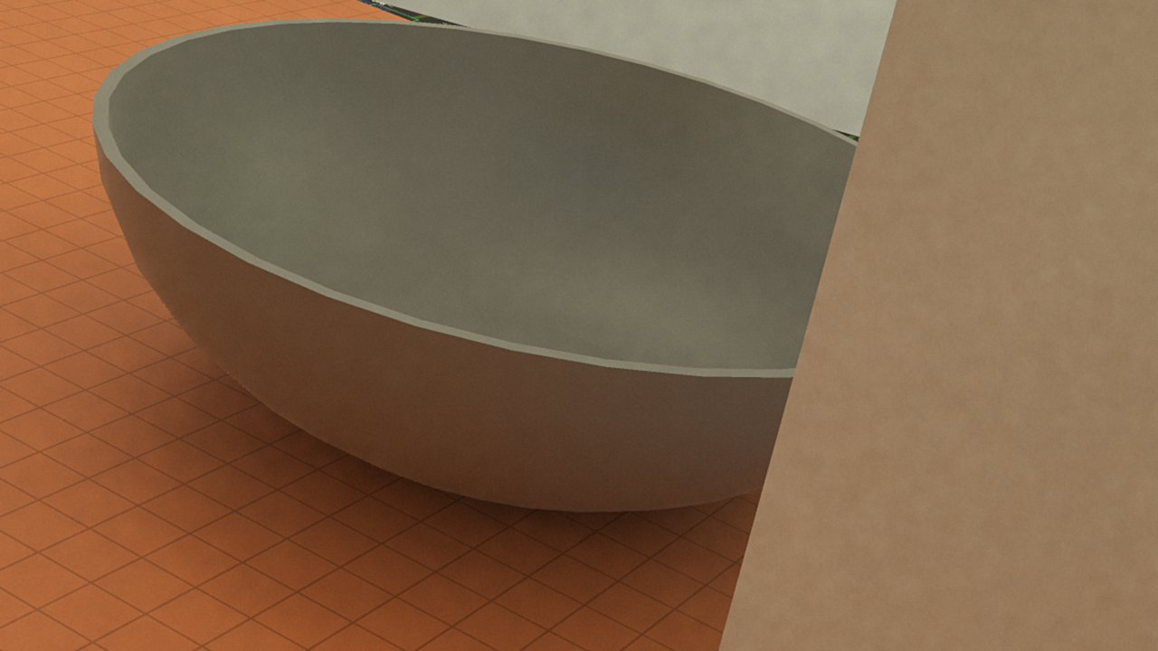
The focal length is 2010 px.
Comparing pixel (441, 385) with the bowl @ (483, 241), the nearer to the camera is pixel (441, 385).
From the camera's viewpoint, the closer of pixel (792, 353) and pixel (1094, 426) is pixel (1094, 426).
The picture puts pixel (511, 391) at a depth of 337 mm.
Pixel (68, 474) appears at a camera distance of 378 mm.
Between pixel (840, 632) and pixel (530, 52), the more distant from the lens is pixel (530, 52).
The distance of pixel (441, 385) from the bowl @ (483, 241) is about 155 mm.
